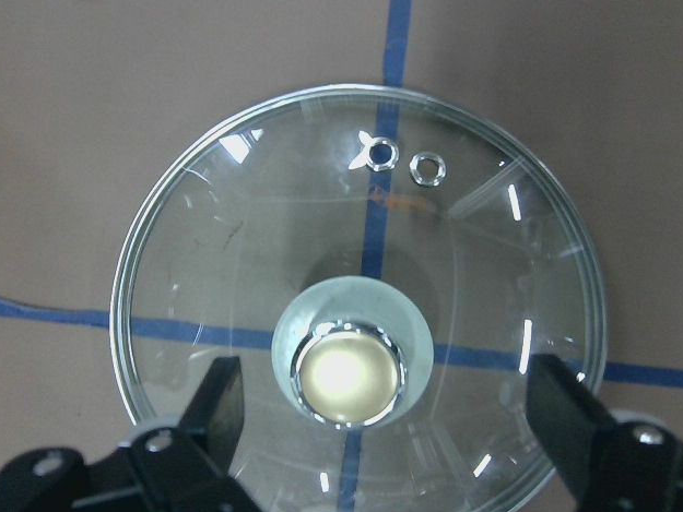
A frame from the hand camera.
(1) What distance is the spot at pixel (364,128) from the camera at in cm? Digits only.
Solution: 23.9
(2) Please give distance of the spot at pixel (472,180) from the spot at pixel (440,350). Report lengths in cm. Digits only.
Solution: 8.5
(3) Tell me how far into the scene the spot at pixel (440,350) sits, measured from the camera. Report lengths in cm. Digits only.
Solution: 25.4
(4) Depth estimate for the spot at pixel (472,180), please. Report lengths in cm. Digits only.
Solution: 24.0
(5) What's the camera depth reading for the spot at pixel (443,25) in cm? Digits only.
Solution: 23.0
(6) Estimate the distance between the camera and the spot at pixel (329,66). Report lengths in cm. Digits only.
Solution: 23.6
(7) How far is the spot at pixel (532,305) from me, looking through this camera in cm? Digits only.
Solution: 24.8
